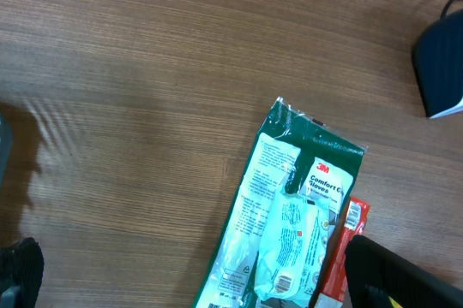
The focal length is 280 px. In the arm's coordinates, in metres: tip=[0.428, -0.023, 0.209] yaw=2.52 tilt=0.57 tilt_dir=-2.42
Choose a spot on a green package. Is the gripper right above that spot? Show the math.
Green package: pixel (301, 156)
Where the gripper would land: (171, 204)
Offset right in the image: about 0.149 m
Offset up in the image: about 0.056 m
Image right, in the arm's axes = (cos(yaw), sin(yaw)) = (cos(2.52), sin(2.52)) = (-0.813, 0.582)
Image up, in the arm's axes = (-sin(yaw), cos(yaw)) = (-0.582, -0.813)
Move = offset right * image right + offset up * image up = 0.149 * (-0.813, 0.582) + 0.056 * (-0.582, -0.813) = (-0.154, 0.041) m
Goal = tip + move = (0.428, -0.023) + (-0.154, 0.041) = (0.274, 0.018) m
Distance to move = sqrt((-0.154)^2 + 0.041^2) = 0.159 m
Lined up (within 0.02 m)? 0.159 >= 0.02, so no
